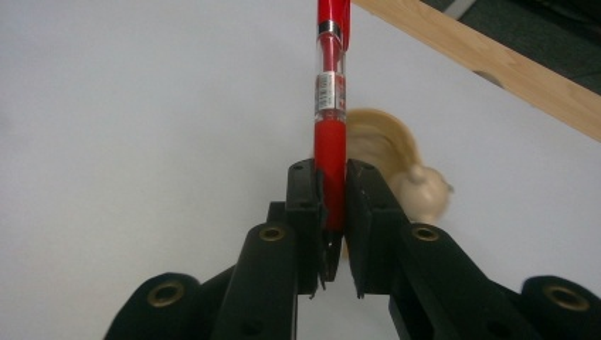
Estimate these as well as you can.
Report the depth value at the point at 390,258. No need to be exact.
Roughly 3 inches.
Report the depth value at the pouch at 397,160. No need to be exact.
Roughly 8 inches.
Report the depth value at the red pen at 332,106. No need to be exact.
Roughly 4 inches.
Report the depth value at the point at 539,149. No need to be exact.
Roughly 12 inches.
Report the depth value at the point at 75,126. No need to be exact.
Roughly 10 inches.
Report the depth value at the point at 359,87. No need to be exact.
Roughly 12 inches.
